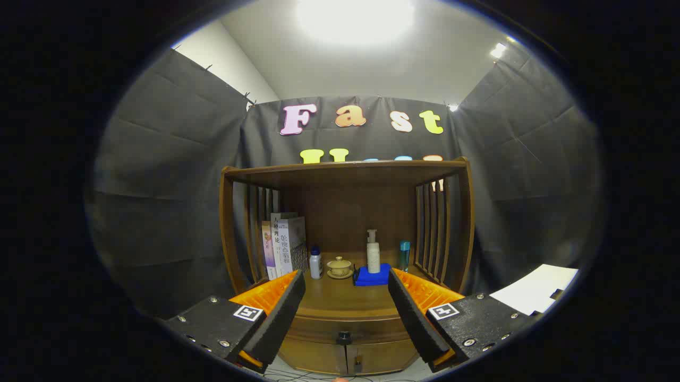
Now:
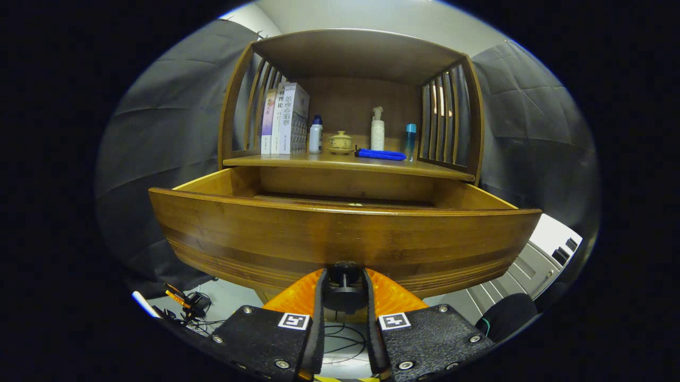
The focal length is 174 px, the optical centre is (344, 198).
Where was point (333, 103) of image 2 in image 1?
[328, 219]
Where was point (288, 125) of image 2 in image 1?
[289, 262]
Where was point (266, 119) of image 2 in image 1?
[267, 253]
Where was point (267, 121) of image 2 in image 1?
[268, 255]
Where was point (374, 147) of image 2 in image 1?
[370, 268]
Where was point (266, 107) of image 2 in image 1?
[264, 241]
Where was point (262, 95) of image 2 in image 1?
[257, 230]
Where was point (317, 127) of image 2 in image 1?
[316, 258]
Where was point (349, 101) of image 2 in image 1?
[344, 215]
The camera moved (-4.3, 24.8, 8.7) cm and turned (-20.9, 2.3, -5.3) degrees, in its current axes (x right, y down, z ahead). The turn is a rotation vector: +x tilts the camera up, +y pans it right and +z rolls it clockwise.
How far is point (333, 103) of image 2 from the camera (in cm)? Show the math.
Match in image 1: (328, 219)
Lens distortion: too large to triangulate
Estimated depth ~ 55.2 cm
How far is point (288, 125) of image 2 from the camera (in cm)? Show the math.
Match in image 1: (289, 262)
Lens distortion: too large to triangulate
Estimated depth ~ 41.6 cm
